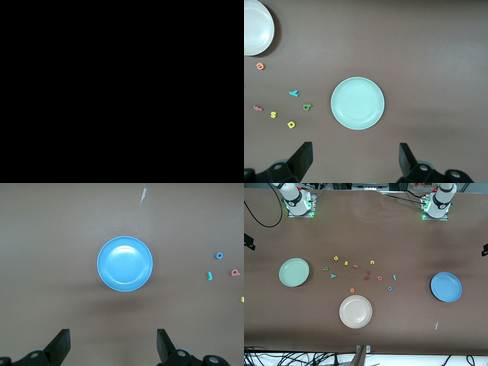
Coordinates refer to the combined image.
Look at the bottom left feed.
Q1. Would a 10cm slot accommodate the blue plate located at x=124, y=263 widthwise? Write 1 for yes and 0 for no.
A1. 0

Q2. Work out how far the blue plate located at x=124, y=263 is from the camera's viewpoint. Use cm. Digits only.
A2. 54.1

